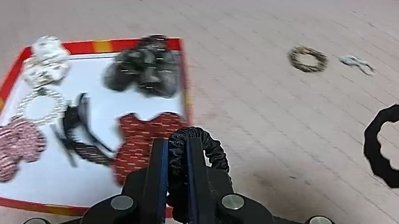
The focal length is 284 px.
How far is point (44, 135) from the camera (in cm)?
32.1
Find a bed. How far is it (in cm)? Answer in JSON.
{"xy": [271, 23], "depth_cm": 51.2}
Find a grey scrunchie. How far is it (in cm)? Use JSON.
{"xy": [143, 74], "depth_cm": 35.3}
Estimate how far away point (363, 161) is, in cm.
28.1
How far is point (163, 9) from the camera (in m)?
0.56
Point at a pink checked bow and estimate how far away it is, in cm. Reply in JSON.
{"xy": [9, 149], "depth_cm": 27.1}
